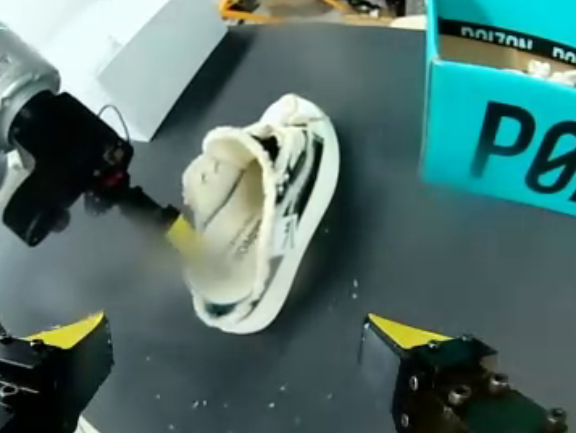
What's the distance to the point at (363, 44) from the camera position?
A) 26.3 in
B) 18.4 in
B)

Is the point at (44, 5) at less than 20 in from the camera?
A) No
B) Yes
A)

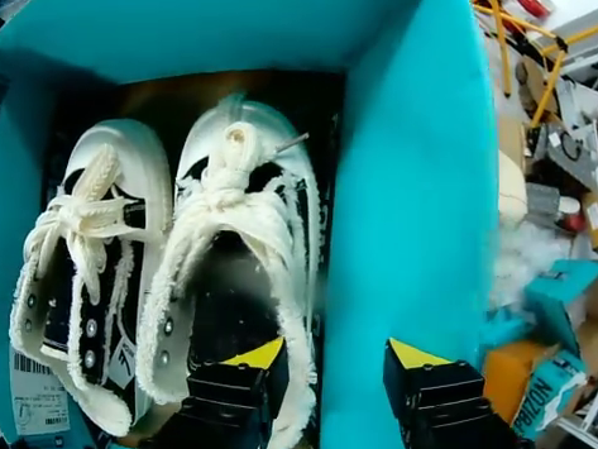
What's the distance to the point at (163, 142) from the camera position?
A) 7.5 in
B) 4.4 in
A)

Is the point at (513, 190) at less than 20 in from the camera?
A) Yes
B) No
B)

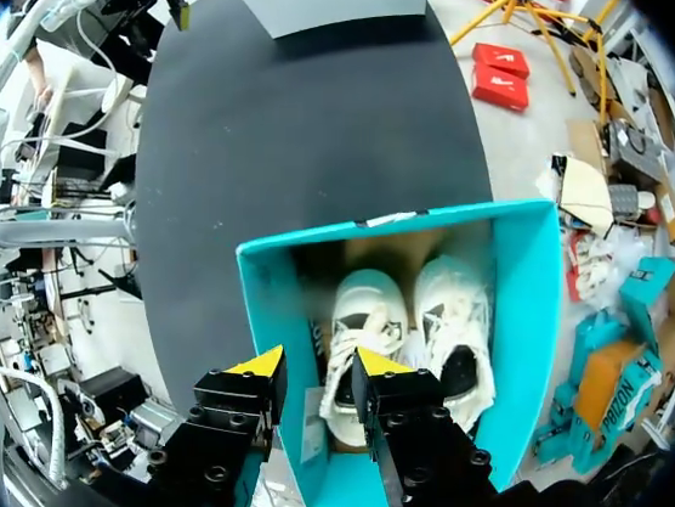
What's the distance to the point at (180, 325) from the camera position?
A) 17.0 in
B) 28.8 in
A)

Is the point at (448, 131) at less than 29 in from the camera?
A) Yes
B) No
A)

